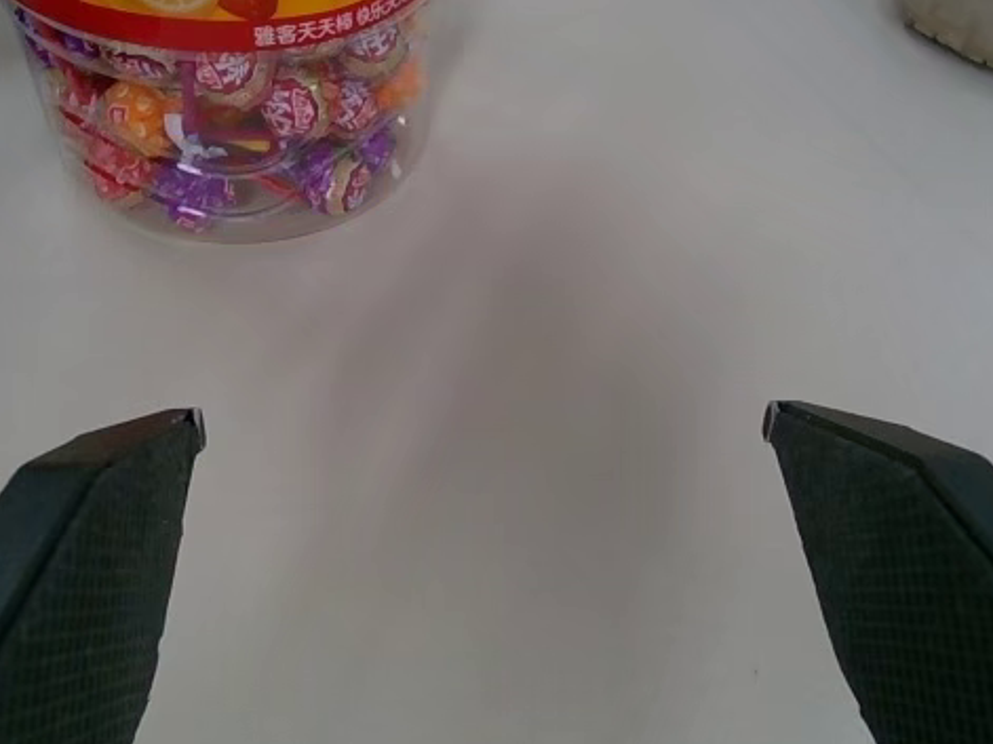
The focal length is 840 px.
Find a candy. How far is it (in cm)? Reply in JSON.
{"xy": [298, 108], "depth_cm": 21.1}
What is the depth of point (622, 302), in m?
0.248
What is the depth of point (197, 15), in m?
0.175
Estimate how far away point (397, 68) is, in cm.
22.9
